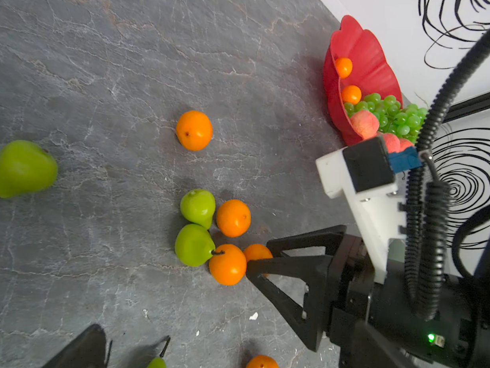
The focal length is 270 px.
(1) Shift needed to aim at the pear, excluding any forward motion? Answer in a sentence.
Solution: 117 mm to the left and 26 mm up should do it.
(2) Depth of the pear from the viewer? Answer in a sentence.
Solution: The depth is 152 mm.
